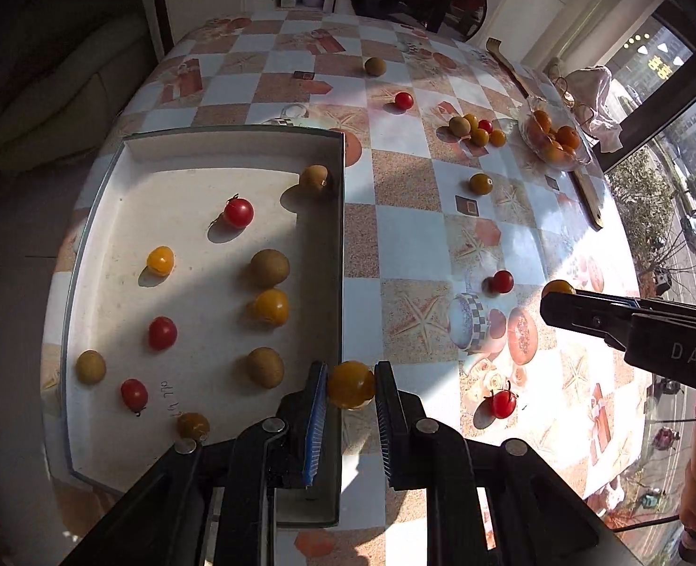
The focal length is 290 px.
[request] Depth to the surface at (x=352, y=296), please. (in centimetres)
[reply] About 21.8 centimetres
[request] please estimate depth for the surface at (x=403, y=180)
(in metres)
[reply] About 0.257 metres
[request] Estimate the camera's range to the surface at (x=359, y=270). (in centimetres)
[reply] About 22.5 centimetres
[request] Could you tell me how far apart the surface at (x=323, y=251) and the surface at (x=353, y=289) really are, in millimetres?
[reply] About 37 millimetres
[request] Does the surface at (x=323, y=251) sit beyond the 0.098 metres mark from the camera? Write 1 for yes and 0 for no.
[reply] 1
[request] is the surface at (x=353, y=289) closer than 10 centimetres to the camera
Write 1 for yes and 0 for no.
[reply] 0
